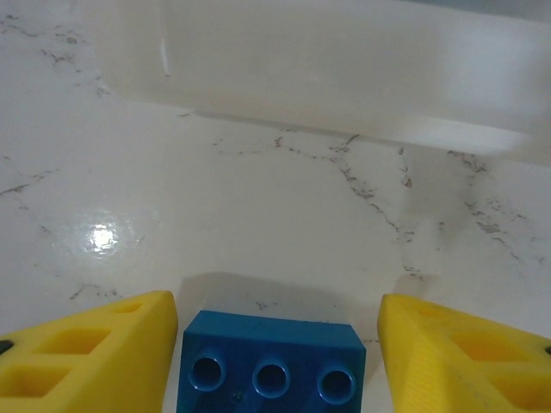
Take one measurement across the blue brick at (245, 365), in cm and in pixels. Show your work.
Physical span ≈ 4.6 cm
Opposite edges: (181, 360), (363, 375)
Span in the image = √((363 - 181)² + (375 - 360)²) = 183 px
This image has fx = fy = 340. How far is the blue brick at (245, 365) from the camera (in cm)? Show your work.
Depth = focal length × physical span / span in the image = 340 × 4.6 / 183 = 8.5 cm
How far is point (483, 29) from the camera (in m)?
0.10
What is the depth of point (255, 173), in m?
0.11
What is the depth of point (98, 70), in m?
0.11
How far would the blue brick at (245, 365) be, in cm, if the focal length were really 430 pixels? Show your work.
Depth = focal length × physical span / span in the image = 430 × 4.6 / 183 = 10.8 cm
